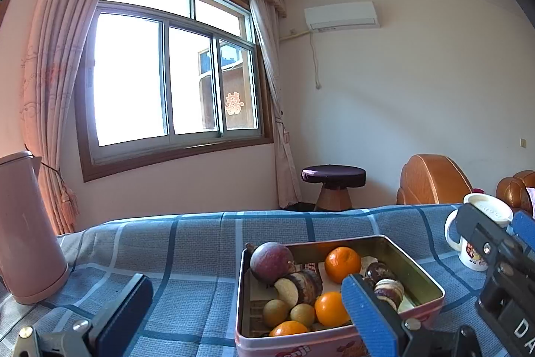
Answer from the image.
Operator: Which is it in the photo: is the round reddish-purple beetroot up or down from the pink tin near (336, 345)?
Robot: up
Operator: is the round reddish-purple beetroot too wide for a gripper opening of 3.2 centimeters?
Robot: yes
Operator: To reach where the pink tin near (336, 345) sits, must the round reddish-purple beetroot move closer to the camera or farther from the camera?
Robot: closer
